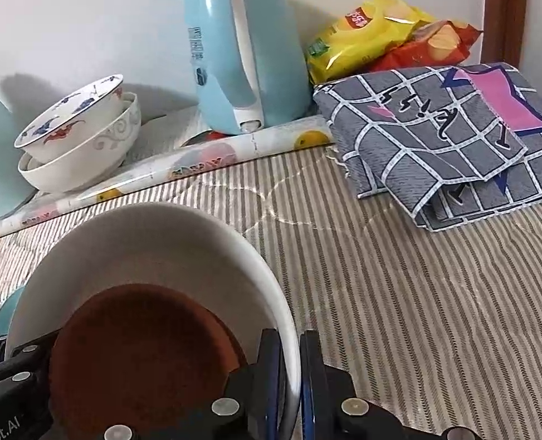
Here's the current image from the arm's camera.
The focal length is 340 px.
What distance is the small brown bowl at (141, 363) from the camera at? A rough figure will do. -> I'd say 11 cm.
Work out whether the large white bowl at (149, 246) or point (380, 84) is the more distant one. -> Point (380, 84) is more distant.
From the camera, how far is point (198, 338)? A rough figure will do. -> It's about 11 cm away.
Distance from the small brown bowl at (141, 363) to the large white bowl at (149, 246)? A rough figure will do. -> 5 cm
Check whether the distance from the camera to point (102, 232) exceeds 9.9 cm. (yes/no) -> yes
